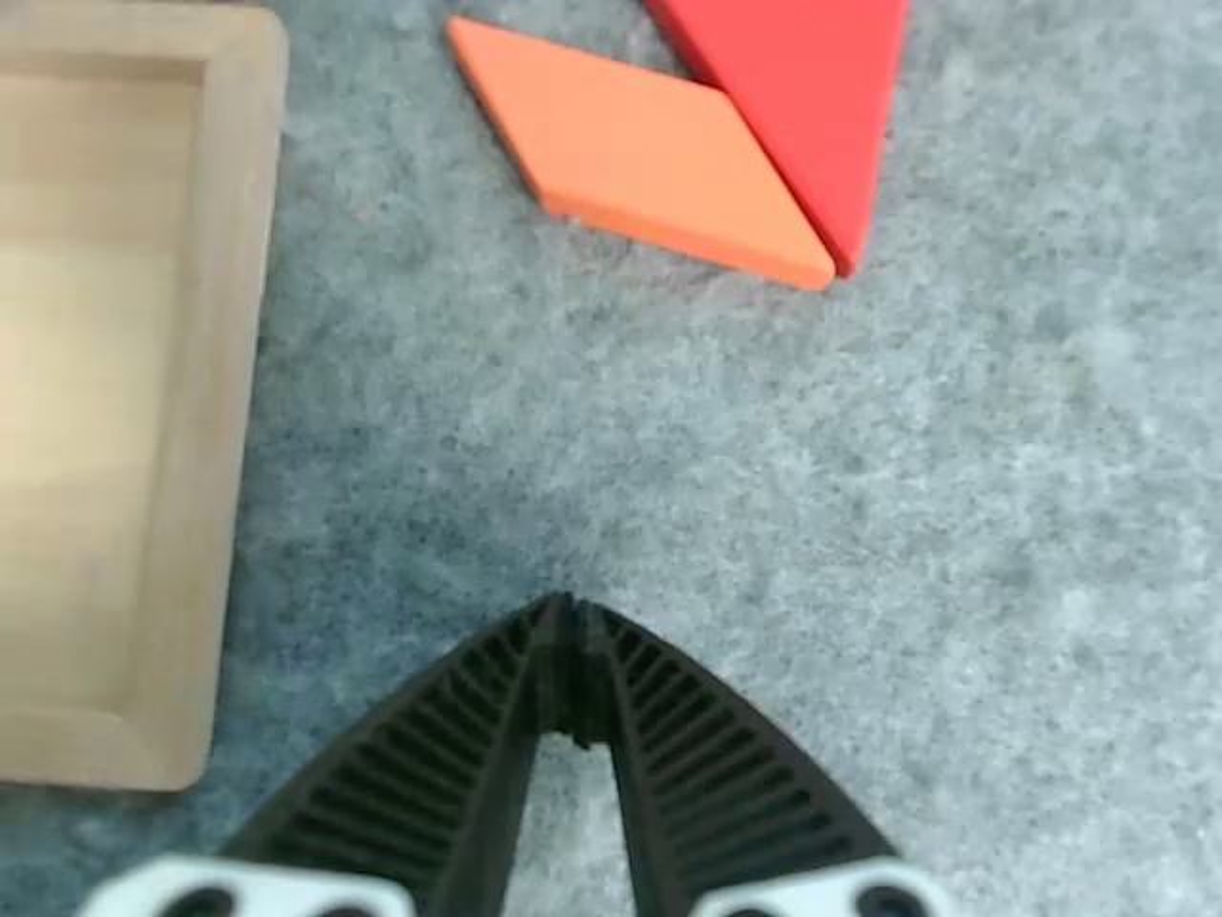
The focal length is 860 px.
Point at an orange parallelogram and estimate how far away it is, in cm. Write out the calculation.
Location: (646, 153)
Endpoints: (616, 232), (662, 75)
Apparent size = √((662 − 616)² + (232 − 75)²) = 164 px
Physical size ≈ 2.6 cm
Depth = focal length × physical size / apparent size = 860 × 2.6 / 164 = 13.6 cm
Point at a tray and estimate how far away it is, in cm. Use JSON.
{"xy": [138, 106], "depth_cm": 14.0}
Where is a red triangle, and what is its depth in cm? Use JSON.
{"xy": [804, 67], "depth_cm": 14.1}
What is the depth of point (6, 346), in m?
0.137
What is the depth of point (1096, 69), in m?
0.150
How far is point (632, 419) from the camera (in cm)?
14.0
